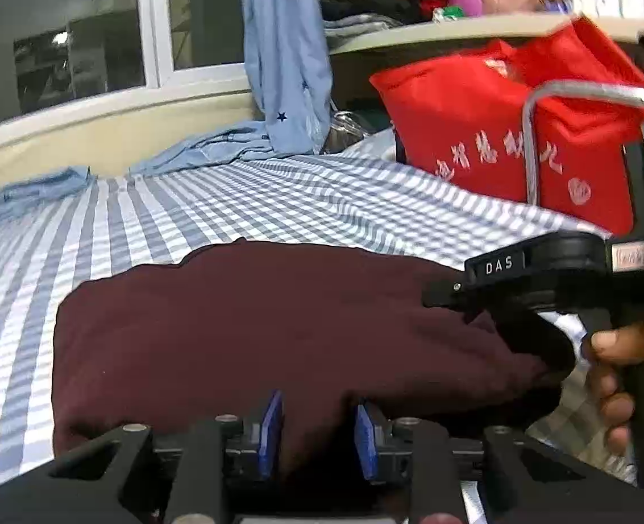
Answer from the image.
How far off is the spot at (23, 317) from whoever took this picture, in millimeters? Return JSON. Answer: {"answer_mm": 440}
am i right that the red bag @ (483, 134) is further from camera than the shelf @ (427, 29)
Return JSON. Answer: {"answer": false}
i need the depth for the spot at (114, 451)
(Unit: millimeters) Return JSON. Answer: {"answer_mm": 80}
